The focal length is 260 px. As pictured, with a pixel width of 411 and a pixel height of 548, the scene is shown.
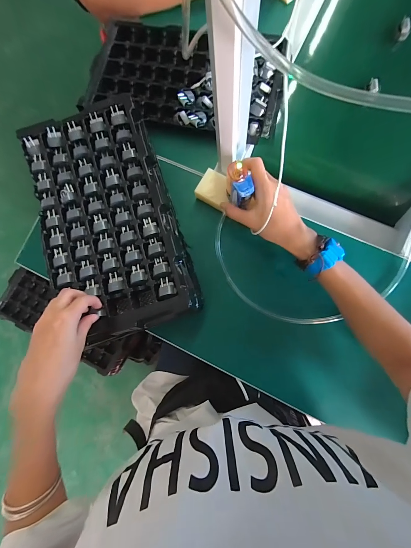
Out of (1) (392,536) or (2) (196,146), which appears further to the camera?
(2) (196,146)

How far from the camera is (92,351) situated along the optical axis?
68.4 cm

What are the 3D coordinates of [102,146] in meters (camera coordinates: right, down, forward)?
(-0.164, -0.204, 0.410)

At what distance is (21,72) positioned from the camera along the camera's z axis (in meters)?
1.542

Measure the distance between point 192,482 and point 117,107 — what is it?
1.635 ft

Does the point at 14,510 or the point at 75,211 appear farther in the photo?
the point at 75,211

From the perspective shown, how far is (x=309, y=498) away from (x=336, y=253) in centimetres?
27.2

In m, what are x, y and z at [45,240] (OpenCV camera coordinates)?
(-0.250, -0.052, 0.401)

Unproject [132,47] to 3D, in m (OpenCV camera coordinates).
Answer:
(-0.140, -0.436, 0.492)

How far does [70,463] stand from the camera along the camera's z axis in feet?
3.813

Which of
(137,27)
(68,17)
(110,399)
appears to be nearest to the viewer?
(137,27)

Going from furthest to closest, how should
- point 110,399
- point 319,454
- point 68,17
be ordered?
point 68,17 > point 110,399 > point 319,454

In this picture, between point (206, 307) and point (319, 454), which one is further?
point (206, 307)

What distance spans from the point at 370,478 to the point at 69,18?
222.7cm

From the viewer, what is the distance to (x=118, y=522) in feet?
0.681

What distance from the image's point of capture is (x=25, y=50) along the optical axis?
1.533m

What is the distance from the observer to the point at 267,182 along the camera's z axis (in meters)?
0.357

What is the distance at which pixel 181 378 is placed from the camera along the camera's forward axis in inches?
20.31

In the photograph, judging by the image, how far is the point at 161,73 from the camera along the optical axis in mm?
487

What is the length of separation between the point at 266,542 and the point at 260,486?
38 millimetres

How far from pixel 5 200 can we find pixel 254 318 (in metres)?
1.783

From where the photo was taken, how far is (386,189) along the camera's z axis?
0.524m

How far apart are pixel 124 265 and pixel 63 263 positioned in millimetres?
101
